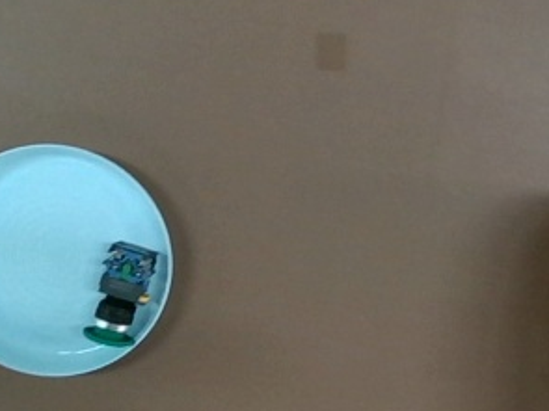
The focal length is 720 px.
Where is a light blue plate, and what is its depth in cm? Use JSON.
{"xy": [25, 231], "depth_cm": 57.4}
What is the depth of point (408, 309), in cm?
60.9
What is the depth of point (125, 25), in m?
0.563
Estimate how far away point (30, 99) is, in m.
0.564
